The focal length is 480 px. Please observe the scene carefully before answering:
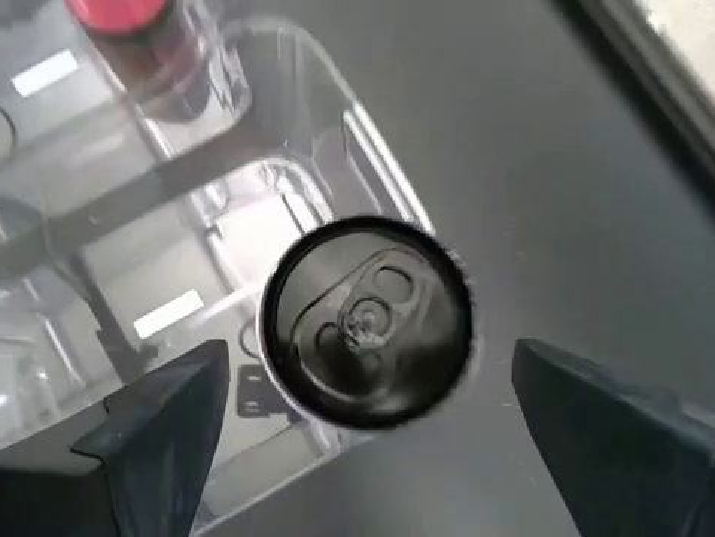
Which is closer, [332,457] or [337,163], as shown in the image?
[332,457]

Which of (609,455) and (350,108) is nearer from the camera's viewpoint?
(609,455)

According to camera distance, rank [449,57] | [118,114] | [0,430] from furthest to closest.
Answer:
1. [449,57]
2. [118,114]
3. [0,430]

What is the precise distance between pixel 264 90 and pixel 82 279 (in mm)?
156

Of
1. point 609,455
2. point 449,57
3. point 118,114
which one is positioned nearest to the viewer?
point 609,455

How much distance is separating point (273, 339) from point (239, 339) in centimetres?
15.9

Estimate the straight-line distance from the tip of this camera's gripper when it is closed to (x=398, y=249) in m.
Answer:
0.029

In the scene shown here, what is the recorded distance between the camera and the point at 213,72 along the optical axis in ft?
0.968

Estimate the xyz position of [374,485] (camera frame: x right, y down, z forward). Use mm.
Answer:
(9, 117, 261)

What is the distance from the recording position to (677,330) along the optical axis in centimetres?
30.1

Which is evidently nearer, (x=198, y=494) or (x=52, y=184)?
(x=198, y=494)

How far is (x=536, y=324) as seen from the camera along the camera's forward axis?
29.1 cm

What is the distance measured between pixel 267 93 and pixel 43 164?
0.460ft

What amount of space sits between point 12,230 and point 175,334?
11.4cm

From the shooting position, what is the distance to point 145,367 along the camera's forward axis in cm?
26.1

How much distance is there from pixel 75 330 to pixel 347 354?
210 millimetres

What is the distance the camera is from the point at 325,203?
0.287m

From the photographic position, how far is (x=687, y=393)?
0.294 metres

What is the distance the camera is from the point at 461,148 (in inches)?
12.01

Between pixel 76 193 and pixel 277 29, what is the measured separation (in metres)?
0.160

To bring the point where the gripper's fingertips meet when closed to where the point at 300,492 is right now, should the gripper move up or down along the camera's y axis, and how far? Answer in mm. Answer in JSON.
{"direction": "down", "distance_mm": 101}

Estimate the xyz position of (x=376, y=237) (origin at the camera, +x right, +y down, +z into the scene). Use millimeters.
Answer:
(4, -8, 124)

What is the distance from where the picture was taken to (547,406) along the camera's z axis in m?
0.094

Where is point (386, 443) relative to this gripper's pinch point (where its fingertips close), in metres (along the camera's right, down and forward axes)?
(0.012, 0.078, 0.158)

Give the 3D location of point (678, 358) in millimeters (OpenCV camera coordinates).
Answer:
(190, 54, 298)

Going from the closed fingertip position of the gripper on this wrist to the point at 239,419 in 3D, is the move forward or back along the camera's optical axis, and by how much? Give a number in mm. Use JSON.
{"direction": "forward", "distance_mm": 152}

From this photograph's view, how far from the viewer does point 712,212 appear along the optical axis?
317mm
